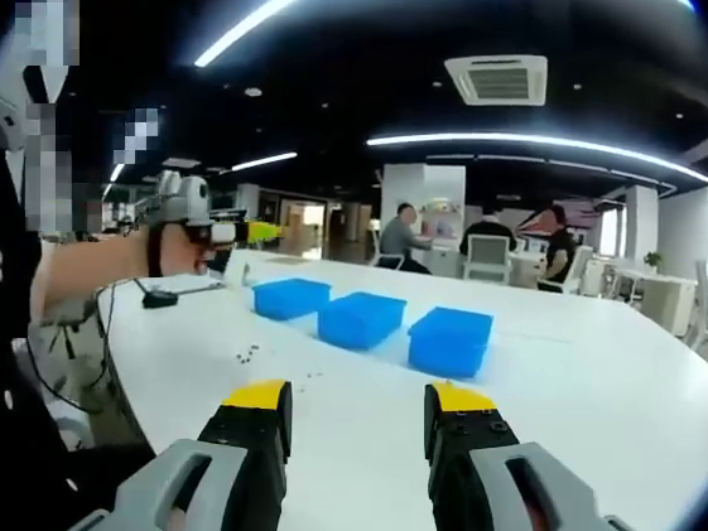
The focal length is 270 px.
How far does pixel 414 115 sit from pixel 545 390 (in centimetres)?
360.4

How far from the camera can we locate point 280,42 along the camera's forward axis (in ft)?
5.68

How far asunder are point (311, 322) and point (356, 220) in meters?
4.10

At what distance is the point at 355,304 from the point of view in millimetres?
564

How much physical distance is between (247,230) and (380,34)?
2.31 metres

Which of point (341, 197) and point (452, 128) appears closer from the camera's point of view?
point (452, 128)

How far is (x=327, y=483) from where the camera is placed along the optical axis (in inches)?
6.38

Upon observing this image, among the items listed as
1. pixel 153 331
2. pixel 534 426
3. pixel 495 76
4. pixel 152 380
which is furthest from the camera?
pixel 495 76

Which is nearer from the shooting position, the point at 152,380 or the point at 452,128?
the point at 152,380

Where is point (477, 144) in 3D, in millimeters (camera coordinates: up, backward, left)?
(2031, -3803, -2078)

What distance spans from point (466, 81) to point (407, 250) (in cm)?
197.8

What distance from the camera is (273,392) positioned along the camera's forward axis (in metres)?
0.10

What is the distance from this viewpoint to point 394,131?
146.28 inches

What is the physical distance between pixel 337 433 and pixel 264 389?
174mm

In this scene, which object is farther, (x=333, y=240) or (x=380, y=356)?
(x=333, y=240)

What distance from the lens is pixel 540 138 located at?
2737mm

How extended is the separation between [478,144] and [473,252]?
244.5cm

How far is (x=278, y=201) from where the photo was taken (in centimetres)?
458.2

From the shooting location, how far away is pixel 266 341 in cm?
42.9

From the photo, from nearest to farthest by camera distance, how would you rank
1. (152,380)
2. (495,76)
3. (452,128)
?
(152,380) < (495,76) < (452,128)

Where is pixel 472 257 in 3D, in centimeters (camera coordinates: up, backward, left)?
(7.4, -256.1, -122.3)

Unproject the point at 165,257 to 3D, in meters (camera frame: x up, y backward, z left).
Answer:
(0.009, -0.298, 0.257)

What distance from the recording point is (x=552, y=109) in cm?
201.4
